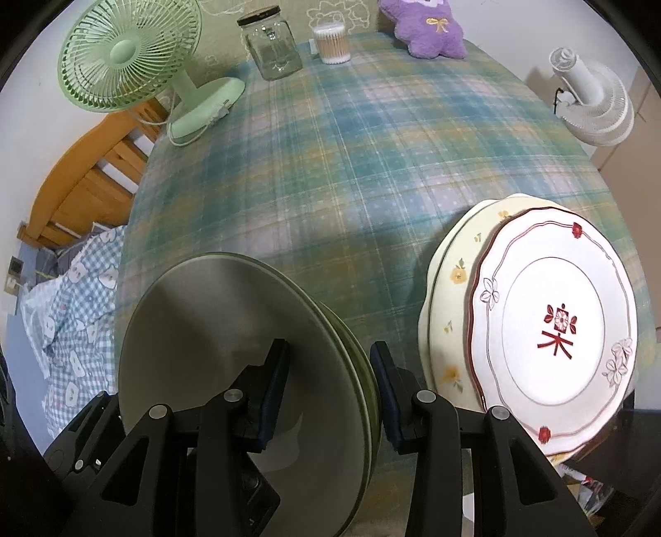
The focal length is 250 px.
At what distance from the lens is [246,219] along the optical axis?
245 mm

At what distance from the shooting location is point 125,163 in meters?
0.485

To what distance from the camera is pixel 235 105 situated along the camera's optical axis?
1.081 feet

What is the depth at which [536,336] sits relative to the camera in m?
0.136

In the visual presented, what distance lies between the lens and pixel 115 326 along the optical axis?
249 millimetres

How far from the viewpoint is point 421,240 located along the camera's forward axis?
20.2cm

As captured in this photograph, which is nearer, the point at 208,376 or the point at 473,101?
the point at 208,376

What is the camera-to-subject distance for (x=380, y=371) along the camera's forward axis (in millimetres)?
94

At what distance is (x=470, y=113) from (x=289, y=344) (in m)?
0.338

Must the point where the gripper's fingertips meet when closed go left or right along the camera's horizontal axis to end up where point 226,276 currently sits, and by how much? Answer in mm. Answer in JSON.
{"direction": "left", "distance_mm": 43}

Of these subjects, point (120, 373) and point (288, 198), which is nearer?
point (120, 373)

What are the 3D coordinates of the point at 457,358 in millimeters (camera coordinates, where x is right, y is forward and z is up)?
(76, 132, -44)

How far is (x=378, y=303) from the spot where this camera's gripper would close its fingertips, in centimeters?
7.8

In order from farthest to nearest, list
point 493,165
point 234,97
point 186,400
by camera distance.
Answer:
point 234,97, point 493,165, point 186,400

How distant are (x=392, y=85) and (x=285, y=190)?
0.761 feet

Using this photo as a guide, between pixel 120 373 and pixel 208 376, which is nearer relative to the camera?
pixel 120 373

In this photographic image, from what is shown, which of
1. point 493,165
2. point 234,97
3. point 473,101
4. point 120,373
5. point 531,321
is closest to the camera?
point 120,373

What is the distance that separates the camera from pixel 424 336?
14.5 cm

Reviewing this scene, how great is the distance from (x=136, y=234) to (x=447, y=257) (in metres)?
0.383

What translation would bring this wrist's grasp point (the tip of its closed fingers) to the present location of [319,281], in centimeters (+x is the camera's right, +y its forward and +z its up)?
(-0.8, 8.0, 3.8)

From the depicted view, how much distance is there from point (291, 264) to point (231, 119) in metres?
0.286

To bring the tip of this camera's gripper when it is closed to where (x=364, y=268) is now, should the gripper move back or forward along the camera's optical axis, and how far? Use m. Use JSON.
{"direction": "forward", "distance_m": 0.076}

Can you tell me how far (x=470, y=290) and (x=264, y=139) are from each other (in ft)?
0.950

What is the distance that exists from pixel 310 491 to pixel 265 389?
2.30 inches

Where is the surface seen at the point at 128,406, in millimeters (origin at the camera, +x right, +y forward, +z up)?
(-106, 92, -66)

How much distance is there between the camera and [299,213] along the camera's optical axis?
23.3 centimetres

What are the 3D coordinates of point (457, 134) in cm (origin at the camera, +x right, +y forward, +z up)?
(14.7, 22.7, 17.0)
